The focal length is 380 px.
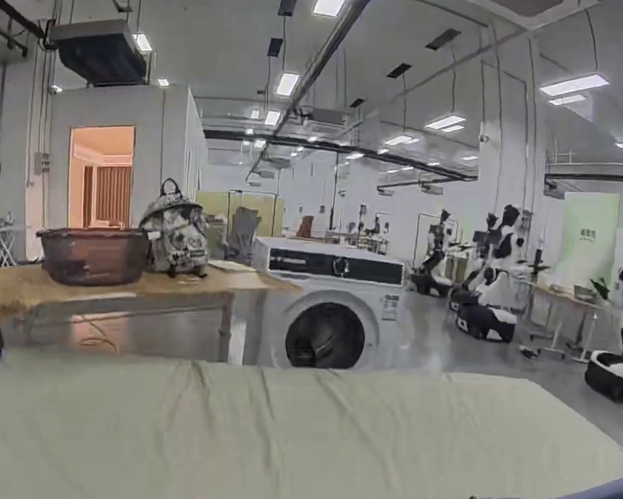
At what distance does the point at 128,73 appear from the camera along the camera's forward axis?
533.7 cm

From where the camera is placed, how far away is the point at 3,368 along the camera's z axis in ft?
2.10

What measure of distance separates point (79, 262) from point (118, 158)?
5849 mm

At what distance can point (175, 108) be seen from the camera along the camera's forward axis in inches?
235.49

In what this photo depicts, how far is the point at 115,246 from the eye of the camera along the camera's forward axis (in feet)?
3.22

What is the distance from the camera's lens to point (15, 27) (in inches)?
157.79

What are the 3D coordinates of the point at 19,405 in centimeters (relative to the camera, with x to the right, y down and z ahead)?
(-53.5, 27.4, 51.9)

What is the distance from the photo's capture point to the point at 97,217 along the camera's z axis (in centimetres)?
593.5

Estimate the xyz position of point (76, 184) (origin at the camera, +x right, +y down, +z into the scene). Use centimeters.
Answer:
(-386.1, -131.6, 570.3)

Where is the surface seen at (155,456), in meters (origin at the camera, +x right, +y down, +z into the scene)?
(-0.234, 0.323, 0.499)

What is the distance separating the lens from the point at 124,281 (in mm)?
1014

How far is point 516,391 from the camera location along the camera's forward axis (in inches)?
43.40

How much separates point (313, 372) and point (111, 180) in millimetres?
6160

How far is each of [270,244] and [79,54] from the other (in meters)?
4.89

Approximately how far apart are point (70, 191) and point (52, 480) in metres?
6.45

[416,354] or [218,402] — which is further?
[416,354]

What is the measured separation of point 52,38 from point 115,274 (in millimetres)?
5126

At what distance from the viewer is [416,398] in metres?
0.93

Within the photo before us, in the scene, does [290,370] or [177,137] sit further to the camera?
[177,137]

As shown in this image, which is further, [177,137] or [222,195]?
[222,195]

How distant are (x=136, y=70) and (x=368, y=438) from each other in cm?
628.6

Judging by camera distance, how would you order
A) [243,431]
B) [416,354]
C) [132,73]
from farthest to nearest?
[132,73], [416,354], [243,431]

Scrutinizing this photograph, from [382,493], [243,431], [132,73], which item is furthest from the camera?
[132,73]
